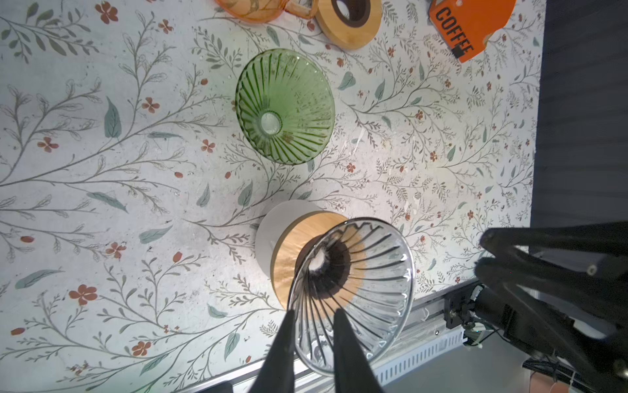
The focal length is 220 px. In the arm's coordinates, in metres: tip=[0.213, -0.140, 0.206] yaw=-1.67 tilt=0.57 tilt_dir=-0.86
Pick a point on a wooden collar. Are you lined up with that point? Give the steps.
Wooden collar: at (298, 245)
Where the gripper would land: (246, 231)
Error right in the image: about 0.032 m
Error up in the image: about 0.004 m
Image right, in the arm's axes = (cos(yaw), sin(yaw)) = (cos(-1.67), sin(-1.67)) = (-0.099, -0.995)
Image up, in the arm's axes = (-sin(yaw), cos(yaw)) = (0.995, -0.099)
Move = error right * image right + error up * image up = 0.032 * (-0.099, -0.995) + 0.004 * (0.995, -0.099) = (0.001, -0.032) m
Goal = tip + move = (0.213, -0.140) + (0.001, -0.032) = (0.214, -0.172) m
Length of the move = sqrt(0.001^2 + (-0.032)^2) = 0.032 m
Lined up (within 0.02 m)? 0.032 >= 0.02, so no
